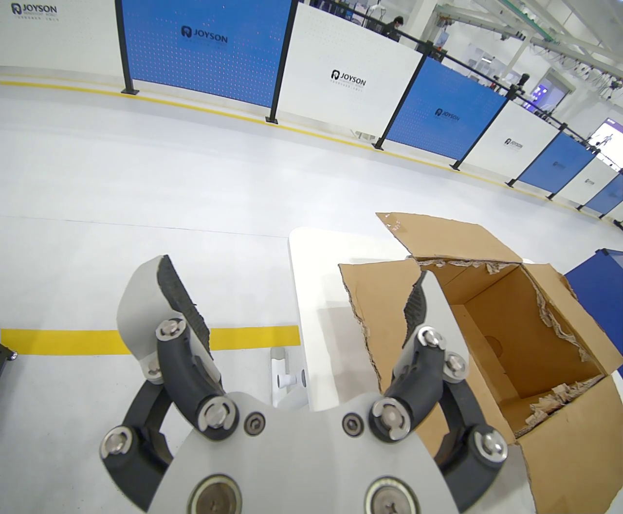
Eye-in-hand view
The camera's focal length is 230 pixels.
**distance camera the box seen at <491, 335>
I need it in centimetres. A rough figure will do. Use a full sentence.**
The z-distance from the camera to the box seen at <491, 335> is 50 centimetres.

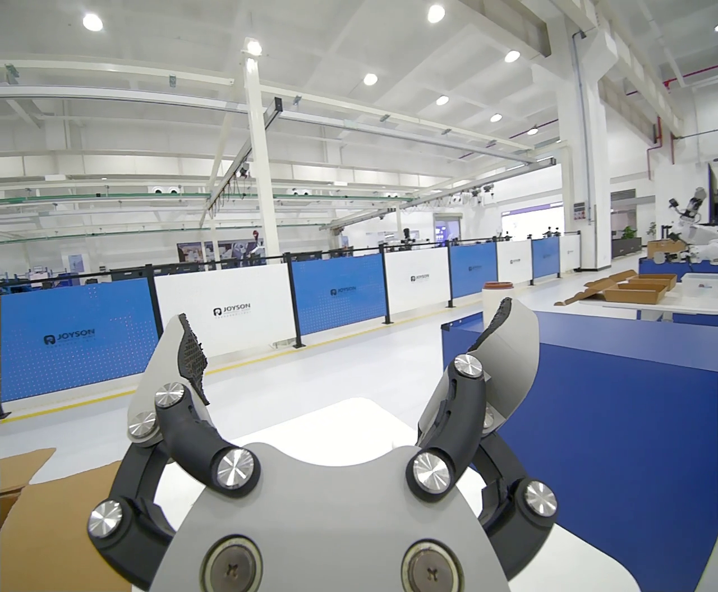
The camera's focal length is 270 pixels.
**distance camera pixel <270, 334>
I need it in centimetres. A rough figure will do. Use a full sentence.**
The z-distance from the camera to pixel <270, 334> is 311 centimetres.

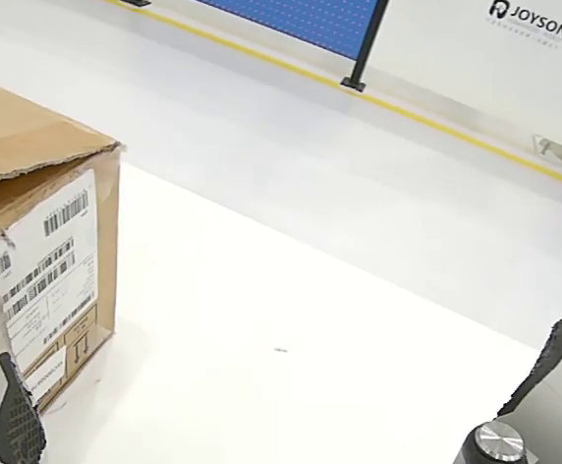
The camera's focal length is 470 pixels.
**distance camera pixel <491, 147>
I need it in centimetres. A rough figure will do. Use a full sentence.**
The z-distance from the camera to pixel <491, 147> is 269 centimetres.

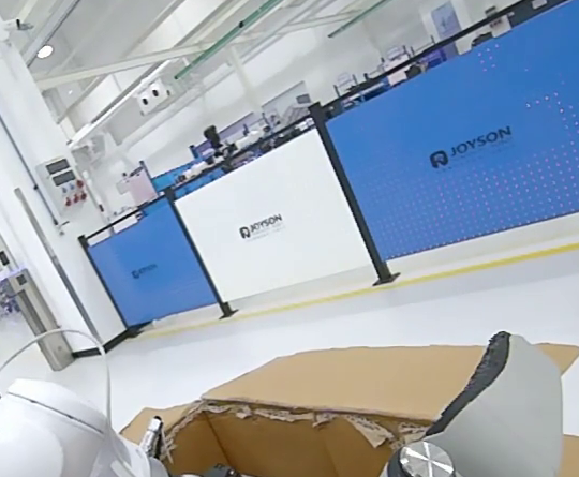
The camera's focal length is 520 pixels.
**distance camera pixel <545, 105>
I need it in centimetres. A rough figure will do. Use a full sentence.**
The z-distance from the camera to pixel <545, 105> is 279 centimetres.

